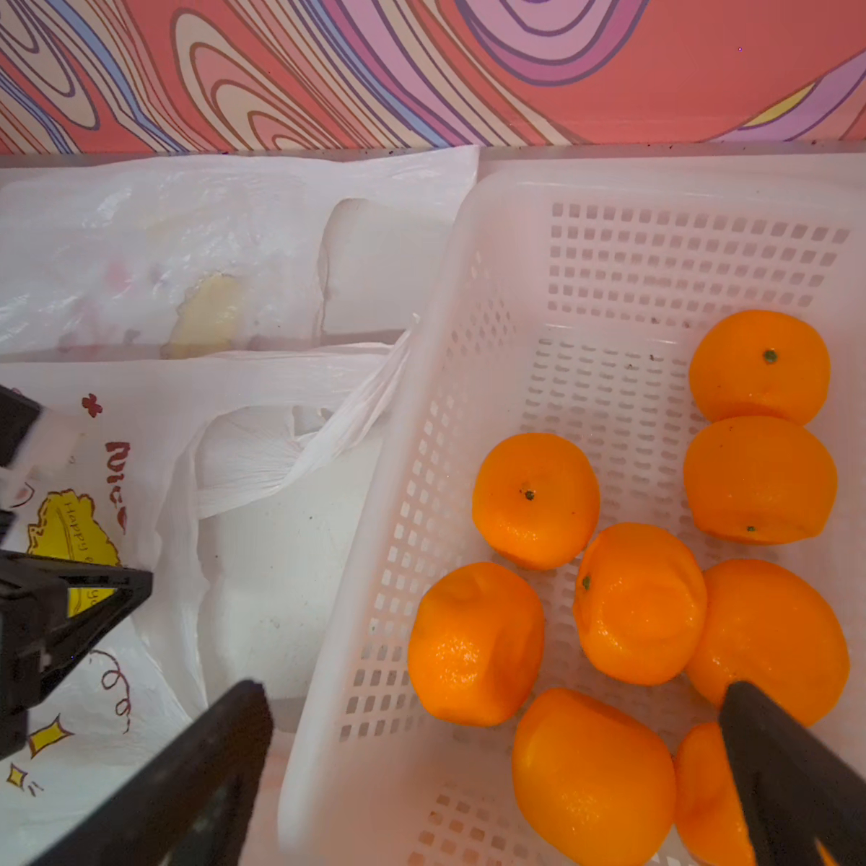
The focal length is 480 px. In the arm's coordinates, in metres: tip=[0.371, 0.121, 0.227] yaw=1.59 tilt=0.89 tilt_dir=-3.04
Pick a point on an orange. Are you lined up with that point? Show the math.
Orange: at (589, 762)
Where the gripper would land if it went straight down: (529, 684)
Error right in the image ≈ 0.026 m
Error up in the image ≈ -0.027 m
Image right, in the arm's axes = (cos(yaw), sin(yaw)) = (cos(1.59), sin(1.59)) = (-0.019, 1.000)
Image up, in the arm's axes = (-sin(yaw), cos(yaw)) = (-1.000, -0.019)
Move = error right * image right + error up * image up = 0.026 * (-0.019, 1.000) + (-0.027) * (-1.000, -0.019) = (0.027, 0.027) m
New position = tip + move = (0.371, 0.121) + (0.027, 0.027) = (0.398, 0.148) m
Length of the move = sqrt(0.027^2 + 0.027^2) = 0.038 m
Lined up (within 0.02 m)? 0.038 >= 0.02, so no
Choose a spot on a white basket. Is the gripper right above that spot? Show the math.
White basket: at (595, 268)
Where the gripper would land if it went straight down: (529, 684)
Error right in the image ≈ 0.051 m
Error up in the image ≈ 0.237 m
Image right, in the arm's axes = (cos(yaw), sin(yaw)) = (cos(1.59), sin(1.59)) = (-0.019, 1.000)
Image up, in the arm's axes = (-sin(yaw), cos(yaw)) = (-1.000, -0.019)
Move = error right * image right + error up * image up = 0.051 * (-0.019, 1.000) + 0.237 * (-1.000, -0.019) = (-0.238, 0.046) m
New position = tip + move = (0.371, 0.121) + (-0.238, 0.046) = (0.133, 0.167) m
Length of the move = sqrt((-0.238)^2 + 0.046^2) = 0.242 m
Lined up (within 0.02 m)? 0.242 >= 0.02, so no
